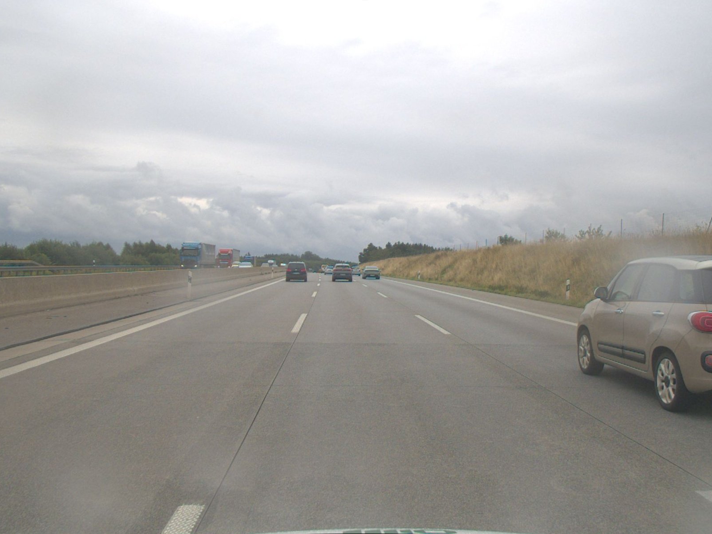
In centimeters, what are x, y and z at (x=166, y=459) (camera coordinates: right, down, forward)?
(-148, 143, 562)

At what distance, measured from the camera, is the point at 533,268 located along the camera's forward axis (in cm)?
5254

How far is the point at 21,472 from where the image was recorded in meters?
5.30

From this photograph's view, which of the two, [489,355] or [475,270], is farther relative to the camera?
[475,270]

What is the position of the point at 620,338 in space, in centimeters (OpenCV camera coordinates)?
(345, 88, 933)

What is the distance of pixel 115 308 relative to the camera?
22.5m

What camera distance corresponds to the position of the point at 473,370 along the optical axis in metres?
10.5

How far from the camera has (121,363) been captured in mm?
10941

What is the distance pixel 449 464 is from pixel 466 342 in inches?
342

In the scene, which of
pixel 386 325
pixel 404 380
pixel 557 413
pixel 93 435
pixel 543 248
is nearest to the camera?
pixel 93 435

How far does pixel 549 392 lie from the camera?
8755mm

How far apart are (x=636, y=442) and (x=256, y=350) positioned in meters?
7.69

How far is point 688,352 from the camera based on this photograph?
750 cm

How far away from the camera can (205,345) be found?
43.8 feet

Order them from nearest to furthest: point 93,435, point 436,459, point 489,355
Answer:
point 436,459 < point 93,435 < point 489,355

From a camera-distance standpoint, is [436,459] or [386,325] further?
[386,325]

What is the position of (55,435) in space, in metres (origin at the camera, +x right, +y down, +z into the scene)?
(-2.68, 1.43, 6.45)

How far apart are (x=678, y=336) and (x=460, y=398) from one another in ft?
8.03

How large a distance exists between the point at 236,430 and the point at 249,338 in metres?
8.04

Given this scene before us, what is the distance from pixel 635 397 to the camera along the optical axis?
8518 millimetres

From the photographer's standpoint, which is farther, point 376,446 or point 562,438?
point 562,438

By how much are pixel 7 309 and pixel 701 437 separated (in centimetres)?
1599

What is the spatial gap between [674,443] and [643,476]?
119 cm
